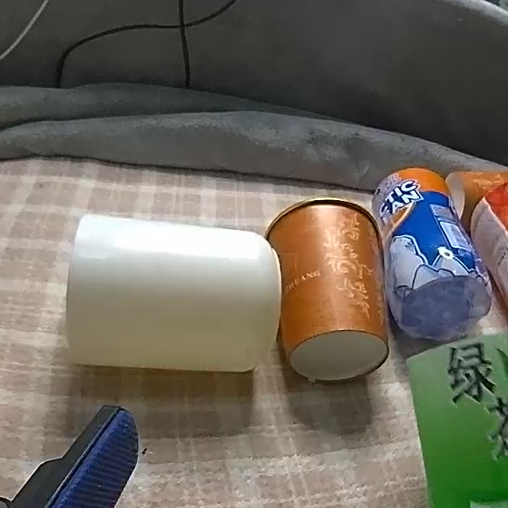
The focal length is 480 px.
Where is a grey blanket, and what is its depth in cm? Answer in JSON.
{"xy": [158, 127], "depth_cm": 35.7}
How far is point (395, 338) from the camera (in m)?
0.304
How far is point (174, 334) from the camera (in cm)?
20.2
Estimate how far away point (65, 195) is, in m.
0.313
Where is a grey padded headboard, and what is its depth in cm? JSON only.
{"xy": [340, 34], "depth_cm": 38.5}
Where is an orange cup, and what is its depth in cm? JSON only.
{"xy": [327, 246], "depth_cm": 25.4}
